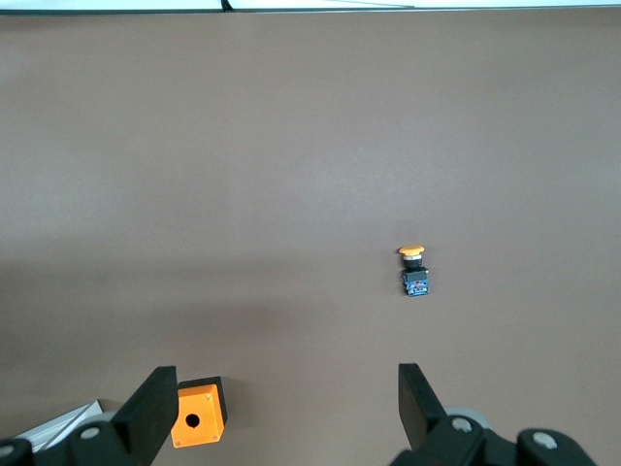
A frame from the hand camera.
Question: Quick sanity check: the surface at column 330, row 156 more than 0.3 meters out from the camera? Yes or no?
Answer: Yes.

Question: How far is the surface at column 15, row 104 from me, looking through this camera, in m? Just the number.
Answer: 0.604

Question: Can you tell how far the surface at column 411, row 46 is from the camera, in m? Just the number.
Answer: 0.609

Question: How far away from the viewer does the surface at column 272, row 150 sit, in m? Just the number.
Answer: 0.614

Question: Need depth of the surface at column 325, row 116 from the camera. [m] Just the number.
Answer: 0.613

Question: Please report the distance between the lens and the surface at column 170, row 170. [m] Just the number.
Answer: 0.614

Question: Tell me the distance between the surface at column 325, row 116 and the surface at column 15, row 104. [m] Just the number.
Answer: 0.505

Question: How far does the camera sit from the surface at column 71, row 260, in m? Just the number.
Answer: 0.618

